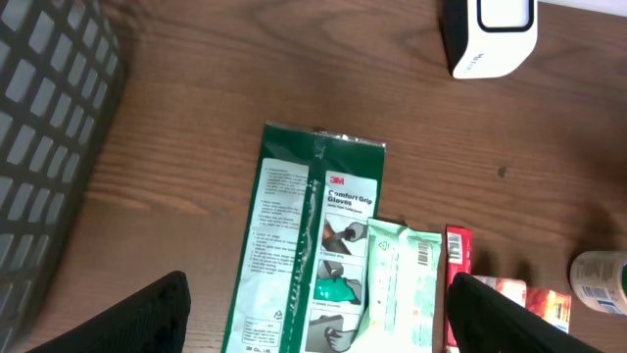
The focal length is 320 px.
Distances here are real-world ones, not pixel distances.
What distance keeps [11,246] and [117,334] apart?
0.779ft

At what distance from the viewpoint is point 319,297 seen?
312mm

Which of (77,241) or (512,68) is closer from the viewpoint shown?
(77,241)

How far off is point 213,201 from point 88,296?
0.144 m

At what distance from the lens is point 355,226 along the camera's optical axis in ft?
1.111

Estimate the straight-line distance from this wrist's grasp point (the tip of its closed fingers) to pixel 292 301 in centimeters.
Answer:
23.2

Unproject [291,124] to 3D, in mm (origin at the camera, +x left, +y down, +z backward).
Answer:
(28, -61, -367)

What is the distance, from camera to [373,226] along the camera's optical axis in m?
0.341

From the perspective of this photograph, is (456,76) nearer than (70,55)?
No

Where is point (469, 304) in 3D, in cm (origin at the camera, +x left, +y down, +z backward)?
(-3.9, 3.3, -8.1)

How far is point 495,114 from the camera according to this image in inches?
15.95

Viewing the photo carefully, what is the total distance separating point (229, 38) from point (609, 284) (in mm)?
485

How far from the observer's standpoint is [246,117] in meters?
0.362

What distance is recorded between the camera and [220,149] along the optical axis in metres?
0.350

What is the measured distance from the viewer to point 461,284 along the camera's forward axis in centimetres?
8.5

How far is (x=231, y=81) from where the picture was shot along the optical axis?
37.0 cm

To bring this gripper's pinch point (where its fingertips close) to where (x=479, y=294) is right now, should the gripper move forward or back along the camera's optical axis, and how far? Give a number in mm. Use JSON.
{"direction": "back", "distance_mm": 19}

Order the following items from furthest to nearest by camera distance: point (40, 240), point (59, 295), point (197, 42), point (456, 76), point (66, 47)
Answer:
1. point (456, 76)
2. point (197, 42)
3. point (59, 295)
4. point (40, 240)
5. point (66, 47)

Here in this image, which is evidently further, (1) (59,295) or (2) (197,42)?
(2) (197,42)

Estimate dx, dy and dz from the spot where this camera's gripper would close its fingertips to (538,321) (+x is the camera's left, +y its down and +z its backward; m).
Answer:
(-0.046, -0.004, 0.032)

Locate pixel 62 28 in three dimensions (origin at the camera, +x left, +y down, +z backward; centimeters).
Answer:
(18.2, -10.6, -22.5)

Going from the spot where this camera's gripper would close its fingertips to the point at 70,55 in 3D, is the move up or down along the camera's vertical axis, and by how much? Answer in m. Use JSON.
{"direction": "up", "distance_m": 0.126}

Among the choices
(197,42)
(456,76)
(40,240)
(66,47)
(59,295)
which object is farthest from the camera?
(456,76)

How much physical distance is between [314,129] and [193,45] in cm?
17.6

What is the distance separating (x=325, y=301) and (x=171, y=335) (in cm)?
24.4

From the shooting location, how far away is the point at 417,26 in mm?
423

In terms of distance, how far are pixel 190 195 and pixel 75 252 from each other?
119 mm
